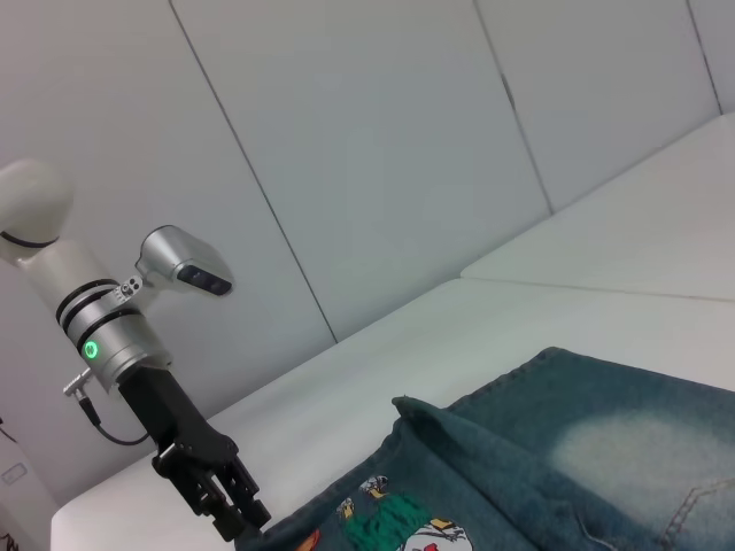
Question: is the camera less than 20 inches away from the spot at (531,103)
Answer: Nope

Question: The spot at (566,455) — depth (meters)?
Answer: It's 0.493 meters away.

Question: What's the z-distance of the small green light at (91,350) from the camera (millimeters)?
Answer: I'd say 555 millimeters.

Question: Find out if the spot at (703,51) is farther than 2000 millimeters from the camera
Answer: Nope

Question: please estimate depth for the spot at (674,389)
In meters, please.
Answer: The camera is 0.504 meters from the spot at (674,389).

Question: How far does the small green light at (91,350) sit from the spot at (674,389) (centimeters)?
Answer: 44.3 centimeters or so.

